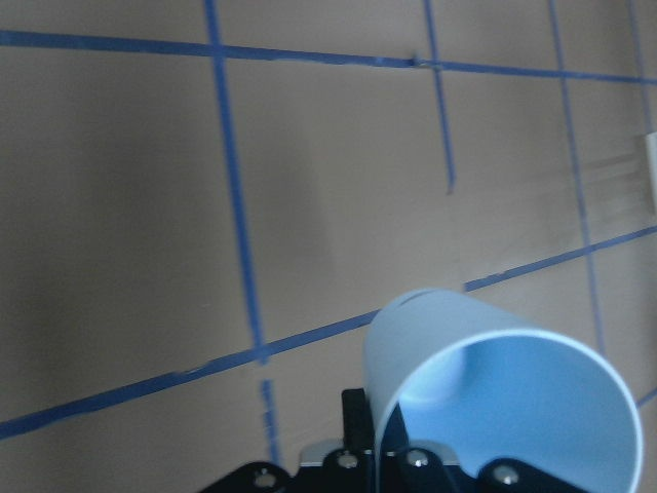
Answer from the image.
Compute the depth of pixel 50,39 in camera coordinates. 31.1 cm, roughly.
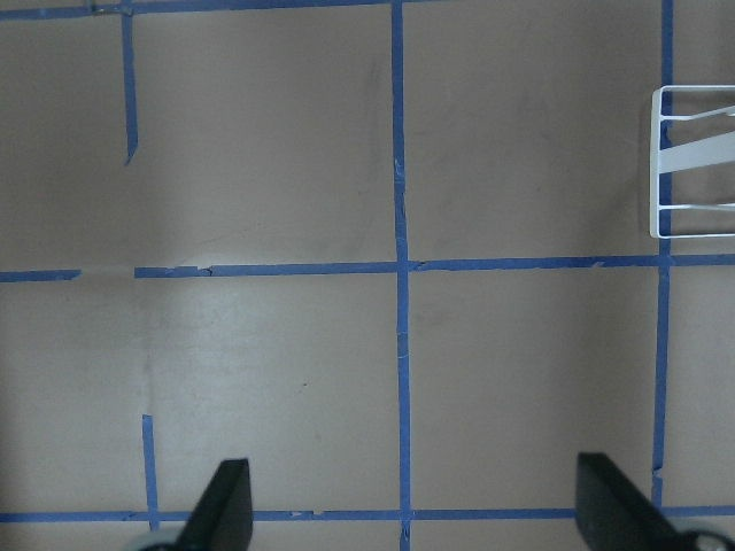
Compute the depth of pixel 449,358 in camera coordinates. 50.0 cm, roughly.
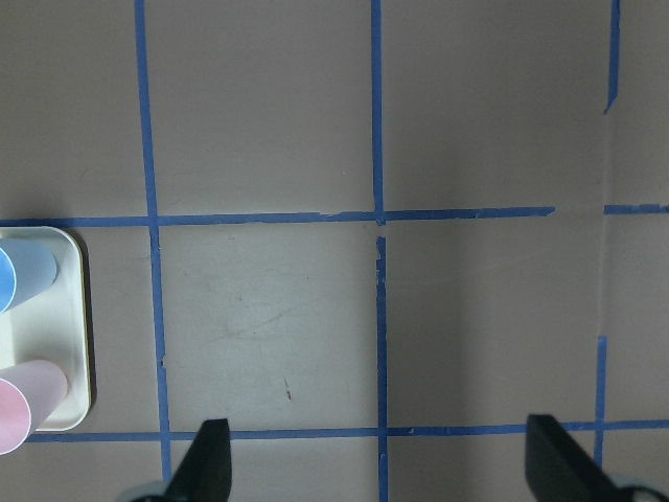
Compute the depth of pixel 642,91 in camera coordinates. 50.2 cm, roughly.
